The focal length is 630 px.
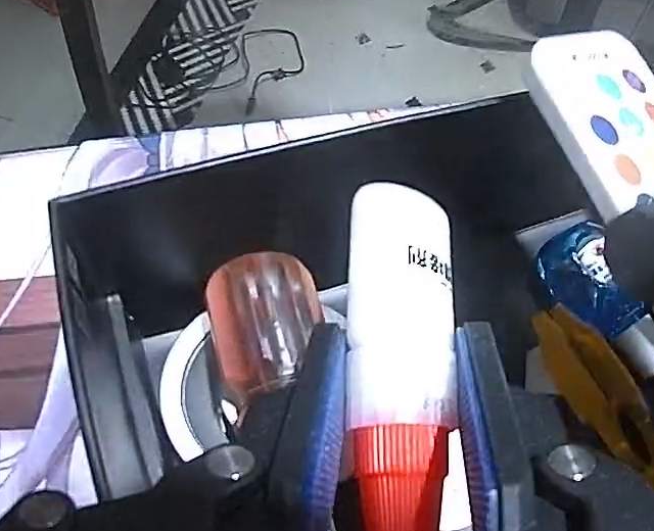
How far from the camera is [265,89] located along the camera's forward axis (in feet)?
0.808

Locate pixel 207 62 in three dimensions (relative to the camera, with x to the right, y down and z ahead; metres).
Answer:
(-0.052, -0.084, 0.253)

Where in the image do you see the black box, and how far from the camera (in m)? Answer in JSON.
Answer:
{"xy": [242, 175], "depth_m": 0.141}

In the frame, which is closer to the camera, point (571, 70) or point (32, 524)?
point (32, 524)

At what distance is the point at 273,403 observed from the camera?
0.100m

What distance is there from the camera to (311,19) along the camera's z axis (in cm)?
27.0

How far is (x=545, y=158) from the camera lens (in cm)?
17.4

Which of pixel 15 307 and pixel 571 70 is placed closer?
pixel 571 70

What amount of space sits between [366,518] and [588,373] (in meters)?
0.091

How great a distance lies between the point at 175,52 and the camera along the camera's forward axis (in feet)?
0.842

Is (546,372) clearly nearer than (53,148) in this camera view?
Yes

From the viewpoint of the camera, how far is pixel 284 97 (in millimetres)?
244

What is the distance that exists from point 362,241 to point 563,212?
0.112 metres

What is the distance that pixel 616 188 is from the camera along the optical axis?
4.67 inches

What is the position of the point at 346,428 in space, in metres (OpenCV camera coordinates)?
(0.003, 0.029, 0.110)

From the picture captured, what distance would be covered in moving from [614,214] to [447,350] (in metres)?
0.044

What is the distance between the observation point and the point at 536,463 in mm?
78

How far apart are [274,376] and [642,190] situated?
0.089 meters
